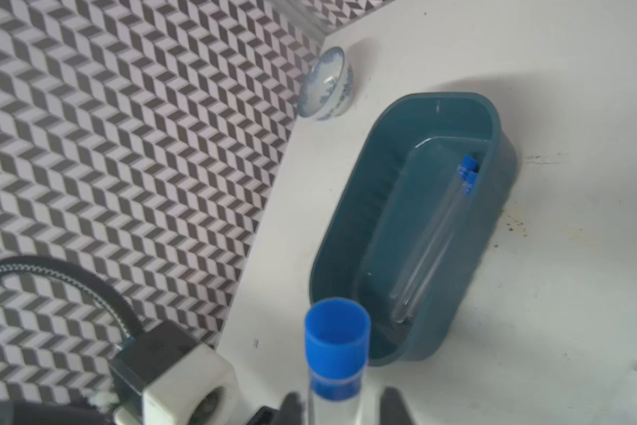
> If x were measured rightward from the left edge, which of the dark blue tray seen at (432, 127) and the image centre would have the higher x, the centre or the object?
The object.
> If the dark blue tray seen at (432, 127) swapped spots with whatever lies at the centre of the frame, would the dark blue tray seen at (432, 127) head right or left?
Left.
